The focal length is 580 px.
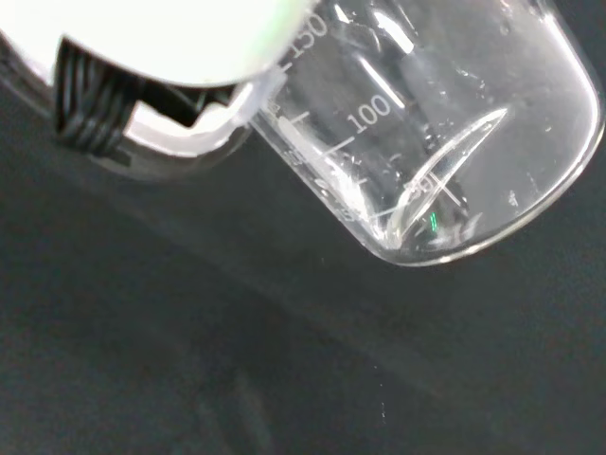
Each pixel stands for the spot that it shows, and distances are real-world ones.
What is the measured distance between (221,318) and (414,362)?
0.088 m

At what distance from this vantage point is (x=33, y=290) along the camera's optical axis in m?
0.234

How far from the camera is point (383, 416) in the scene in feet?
0.823

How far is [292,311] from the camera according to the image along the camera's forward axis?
254mm

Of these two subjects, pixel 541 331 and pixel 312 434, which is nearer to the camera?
pixel 312 434

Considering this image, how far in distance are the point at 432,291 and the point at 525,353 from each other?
52 mm

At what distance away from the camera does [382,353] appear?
25.8 centimetres

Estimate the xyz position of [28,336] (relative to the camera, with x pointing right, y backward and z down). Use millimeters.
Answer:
(-109, -230, 42)

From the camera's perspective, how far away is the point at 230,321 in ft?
0.811

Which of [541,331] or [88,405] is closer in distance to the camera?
[88,405]

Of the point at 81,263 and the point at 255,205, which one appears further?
the point at 255,205

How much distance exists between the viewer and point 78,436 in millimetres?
224

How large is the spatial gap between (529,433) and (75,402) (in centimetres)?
19.5

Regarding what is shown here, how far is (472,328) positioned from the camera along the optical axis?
27.0 cm

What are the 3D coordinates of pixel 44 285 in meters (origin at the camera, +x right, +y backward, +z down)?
(-0.106, -0.235, 0.023)

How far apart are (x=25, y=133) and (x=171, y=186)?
65 millimetres

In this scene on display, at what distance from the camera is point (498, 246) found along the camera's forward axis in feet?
0.928
